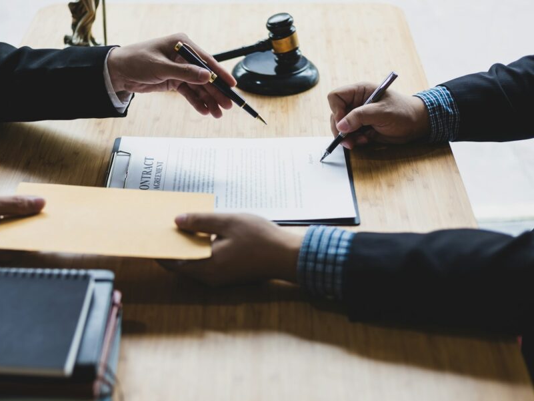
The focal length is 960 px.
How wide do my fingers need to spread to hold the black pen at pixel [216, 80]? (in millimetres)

About 11 millimetres.

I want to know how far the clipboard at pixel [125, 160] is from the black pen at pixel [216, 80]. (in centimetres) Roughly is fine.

About 15 centimetres.

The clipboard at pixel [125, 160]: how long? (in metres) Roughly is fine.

About 0.30 metres.

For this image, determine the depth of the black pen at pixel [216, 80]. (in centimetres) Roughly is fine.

About 117 centimetres.

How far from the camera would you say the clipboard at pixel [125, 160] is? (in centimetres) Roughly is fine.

About 115 centimetres.

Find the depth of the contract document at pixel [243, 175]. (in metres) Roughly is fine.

About 1.12 metres.

